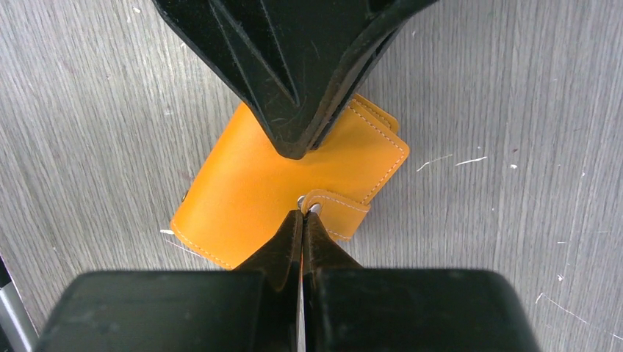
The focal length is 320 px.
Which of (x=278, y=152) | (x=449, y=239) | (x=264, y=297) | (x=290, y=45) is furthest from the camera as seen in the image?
(x=449, y=239)

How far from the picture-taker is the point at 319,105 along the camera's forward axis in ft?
0.32

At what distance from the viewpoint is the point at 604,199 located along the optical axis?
0.18m

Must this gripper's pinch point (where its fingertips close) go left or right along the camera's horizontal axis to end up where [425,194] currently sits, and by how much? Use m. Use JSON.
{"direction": "right", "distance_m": 0.069}

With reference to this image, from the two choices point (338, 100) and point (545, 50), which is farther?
point (545, 50)

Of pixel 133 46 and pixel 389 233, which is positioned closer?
pixel 133 46

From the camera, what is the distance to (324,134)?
0.13m

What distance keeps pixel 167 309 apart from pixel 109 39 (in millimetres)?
158

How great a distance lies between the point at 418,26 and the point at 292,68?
0.287 feet

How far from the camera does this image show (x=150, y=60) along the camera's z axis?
0.15 m

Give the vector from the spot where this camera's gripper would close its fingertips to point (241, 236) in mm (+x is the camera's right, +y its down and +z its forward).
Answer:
(-29, 10, 5)

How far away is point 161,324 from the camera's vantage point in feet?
0.10

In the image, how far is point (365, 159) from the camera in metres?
0.15

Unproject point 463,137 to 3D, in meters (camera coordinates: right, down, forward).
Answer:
(0.082, -0.022, 0.167)

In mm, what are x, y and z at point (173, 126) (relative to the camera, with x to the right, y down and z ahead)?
(-67, -27, 159)

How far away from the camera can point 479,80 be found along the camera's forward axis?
15.8 cm

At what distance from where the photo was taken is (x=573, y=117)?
0.17 metres

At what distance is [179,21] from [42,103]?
0.363 feet

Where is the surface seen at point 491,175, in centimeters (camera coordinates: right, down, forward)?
(10.1, -0.2, 17.5)

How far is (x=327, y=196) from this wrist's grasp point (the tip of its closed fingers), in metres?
0.02

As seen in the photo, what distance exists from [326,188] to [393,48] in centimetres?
7.4

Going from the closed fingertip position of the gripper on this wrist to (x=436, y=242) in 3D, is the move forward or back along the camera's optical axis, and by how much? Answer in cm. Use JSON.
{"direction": "forward", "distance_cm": 3.8}

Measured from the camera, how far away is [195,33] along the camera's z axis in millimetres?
95

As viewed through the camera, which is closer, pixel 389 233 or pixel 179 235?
pixel 179 235

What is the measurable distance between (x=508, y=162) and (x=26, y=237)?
10.59 inches

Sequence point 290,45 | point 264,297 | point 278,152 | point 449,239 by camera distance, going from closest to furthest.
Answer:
point 264,297, point 290,45, point 278,152, point 449,239

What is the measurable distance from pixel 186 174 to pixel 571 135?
0.21 meters
